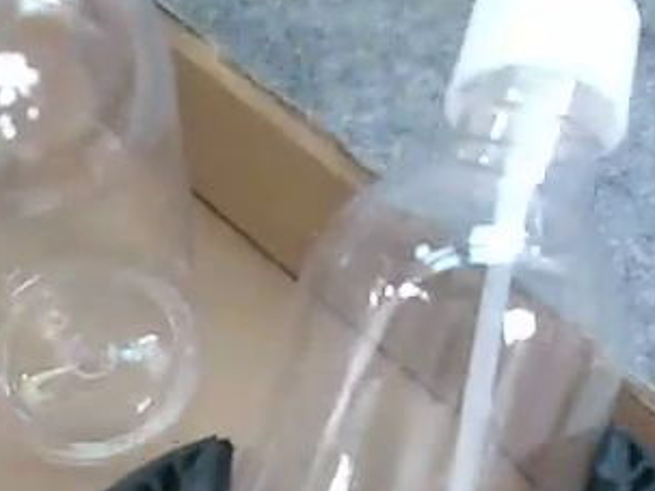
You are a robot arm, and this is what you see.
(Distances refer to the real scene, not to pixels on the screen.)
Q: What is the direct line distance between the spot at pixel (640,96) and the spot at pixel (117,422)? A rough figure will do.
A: approximately 123 mm
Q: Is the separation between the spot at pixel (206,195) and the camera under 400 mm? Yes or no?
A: yes
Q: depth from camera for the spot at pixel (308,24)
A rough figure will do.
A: approximately 207 mm
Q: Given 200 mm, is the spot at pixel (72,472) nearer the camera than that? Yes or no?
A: yes
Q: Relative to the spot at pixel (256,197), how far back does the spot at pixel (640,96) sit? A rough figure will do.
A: approximately 33 mm
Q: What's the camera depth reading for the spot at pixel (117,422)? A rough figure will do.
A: approximately 162 mm
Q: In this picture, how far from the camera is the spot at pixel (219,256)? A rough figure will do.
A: approximately 178 mm
